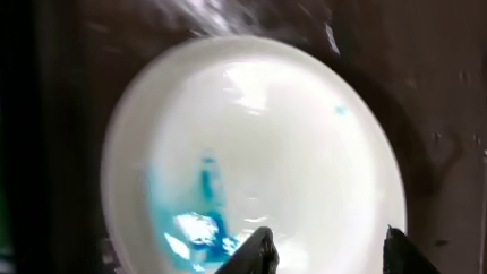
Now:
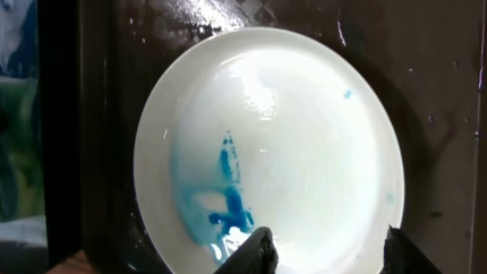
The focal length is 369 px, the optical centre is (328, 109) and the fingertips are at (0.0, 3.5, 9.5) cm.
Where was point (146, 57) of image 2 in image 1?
[117, 66]
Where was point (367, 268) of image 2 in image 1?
out of view
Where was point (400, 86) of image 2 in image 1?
[400, 100]
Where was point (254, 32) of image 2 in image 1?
[232, 41]
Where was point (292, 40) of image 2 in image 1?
[275, 49]
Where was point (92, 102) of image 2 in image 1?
[58, 111]
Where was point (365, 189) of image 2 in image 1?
[361, 215]
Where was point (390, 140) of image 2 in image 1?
[388, 162]
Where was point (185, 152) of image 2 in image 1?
[162, 171]
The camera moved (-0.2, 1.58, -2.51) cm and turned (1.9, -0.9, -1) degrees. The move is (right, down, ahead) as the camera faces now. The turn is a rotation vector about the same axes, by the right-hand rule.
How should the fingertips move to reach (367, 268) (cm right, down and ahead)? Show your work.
Match in image 1: out of view, so can't triangulate
Depth ~ 21.7 cm
Right of the camera = (x - centre x) * depth / focal length = (367 - 328) * 21.7 / 369 = 2.3 cm
Down from the camera = (y - centre y) * depth / focal length = (268 - 109) * 21.7 / 369 = 9.4 cm
Offset = (right, down, depth) - fingertips = (2.3, 9.4, 21.7) - (0.0, 3.5, 9.5) = (2.3, 5.9, 12.2) cm
Would the fingertips close on that exact spot? no
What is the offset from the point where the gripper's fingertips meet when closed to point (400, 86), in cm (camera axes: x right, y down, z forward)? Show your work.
Match in image 1: (400, 100)
Lens distortion: small
Corrected for the turn = (400, 100) rotated by (-1.9, 0.9, 1) degrees = (406, 114)
Parallax in y = 114 - 86 = 28 px
Pixels from centre = 114 - 109 = 5 px
Depth = (focal length * move down - pixels from centre * move ahead) / parallax = (369 * 1.58 - 5 * (-2.51)) / 28 = (583.02 - (-12.55)) / 28 = 595.57 / 28 = 21.3 cm
Right of the camera = (x - centre x) * depth / focal length = (400 - 328) * 21.3 / 369 = 4.2 cm
Down from the camera = (y - centre y) * depth / focal length = (86 - 109) * 21.3 / 369 = -1.3 cm
Offset = (right, down, depth) - fingertips = (4.2, -1.3, 21.3) - (0.0, 3.5, 9.5) = (4.2, -4.8, 11.8) cm
Would the fingertips close on that exact spot? no
